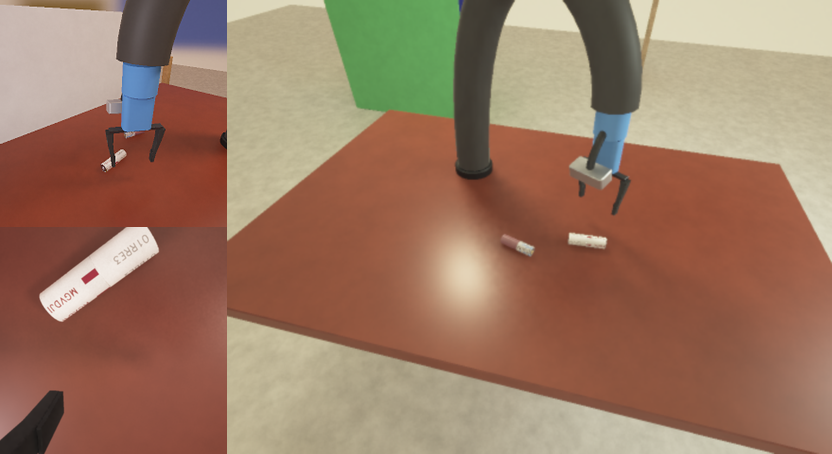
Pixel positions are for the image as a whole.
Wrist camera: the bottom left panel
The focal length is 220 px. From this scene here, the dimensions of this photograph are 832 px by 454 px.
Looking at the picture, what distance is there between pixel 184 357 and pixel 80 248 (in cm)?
9.7

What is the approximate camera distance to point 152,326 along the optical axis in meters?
0.141

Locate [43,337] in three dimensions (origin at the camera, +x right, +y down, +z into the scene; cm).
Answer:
(-4.7, -0.2, 14.9)

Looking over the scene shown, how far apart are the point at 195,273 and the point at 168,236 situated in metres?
0.028

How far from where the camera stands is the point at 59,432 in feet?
0.547

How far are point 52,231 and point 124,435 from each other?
0.148 meters

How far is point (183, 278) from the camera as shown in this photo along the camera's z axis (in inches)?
5.17

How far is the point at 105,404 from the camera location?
0.517 ft

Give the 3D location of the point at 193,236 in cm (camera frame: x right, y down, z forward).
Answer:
(4.7, -6.1, 12.5)

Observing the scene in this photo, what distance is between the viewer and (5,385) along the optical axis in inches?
6.33

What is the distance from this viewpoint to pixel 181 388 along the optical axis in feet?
0.490

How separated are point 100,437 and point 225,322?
0.394ft

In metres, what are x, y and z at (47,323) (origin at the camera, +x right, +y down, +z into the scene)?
(-0.044, -0.012, 0.146)

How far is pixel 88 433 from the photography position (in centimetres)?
16.5

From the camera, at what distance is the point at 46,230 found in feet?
0.432

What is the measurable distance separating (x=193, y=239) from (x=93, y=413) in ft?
0.438

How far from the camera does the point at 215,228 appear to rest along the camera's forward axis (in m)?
0.123
